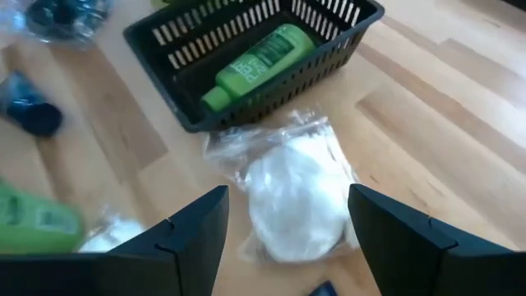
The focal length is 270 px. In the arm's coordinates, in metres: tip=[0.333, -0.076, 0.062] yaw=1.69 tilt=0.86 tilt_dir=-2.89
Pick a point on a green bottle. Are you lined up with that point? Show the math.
Green bottle: at (259, 61)
Where the gripper would land if lowered vertically: (299, 221)
Gap right in the picture ≈ -0.025 m
Gap up in the picture ≈ 0.115 m
Picture right, in the arm's axes = (cos(yaw), sin(yaw)) = (cos(1.69), sin(1.69)) = (-0.119, 0.993)
Picture up, in the arm's axes = (-sin(yaw), cos(yaw)) = (-0.993, -0.119)
Move = gap right × picture right + gap up × picture up = -0.025 × (-0.119, 0.993) + 0.115 × (-0.993, -0.119) = (-0.111, -0.039) m
Goal = tip + move = (0.333, -0.076) + (-0.111, -0.039) = (0.222, -0.115) m
Length of the move = √((-0.111)² + (-0.039)²) = 0.118 m
Lined up (within 0.02 m)? 0.118 ≥ 0.02, so no
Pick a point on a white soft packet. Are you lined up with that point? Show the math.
White soft packet: at (292, 197)
Where the gripper would land if lowered vertically: (299, 221)
Gap right in the picture ≈ -0.003 m
Gap up in the picture ≈ 0.014 m
Picture right, in the arm's axes = (cos(yaw), sin(yaw)) = (cos(1.69), sin(1.69)) = (-0.119, 0.993)
Picture up, in the arm's axes = (-sin(yaw), cos(yaw)) = (-0.993, -0.119)
Move = gap right × picture right + gap up × picture up = -0.003 × (-0.119, 0.993) + 0.014 × (-0.993, -0.119) = (-0.014, -0.005) m
Goal = tip + move = (0.333, -0.076) + (-0.014, -0.005) = (0.319, -0.081) m
Length of the move = √((-0.014)² + (-0.005)²) = 0.015 m
Lined up (within 0.02 m)? 0.015 < 0.02, so yes
